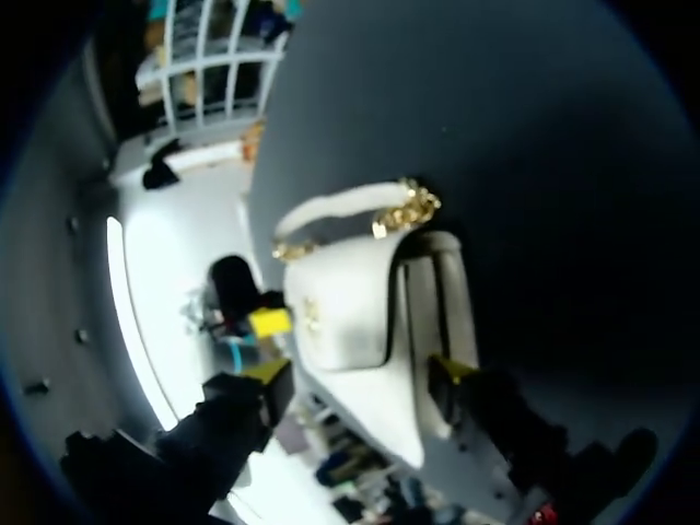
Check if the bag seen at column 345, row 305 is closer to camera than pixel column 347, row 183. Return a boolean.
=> true
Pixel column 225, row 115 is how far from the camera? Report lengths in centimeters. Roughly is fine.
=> 248 centimeters
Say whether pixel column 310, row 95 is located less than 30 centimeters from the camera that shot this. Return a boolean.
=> true
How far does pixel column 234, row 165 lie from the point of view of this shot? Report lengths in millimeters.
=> 2536 millimeters
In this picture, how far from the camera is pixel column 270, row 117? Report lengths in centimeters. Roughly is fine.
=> 33 centimeters
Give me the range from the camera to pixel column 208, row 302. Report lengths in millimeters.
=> 300 millimeters
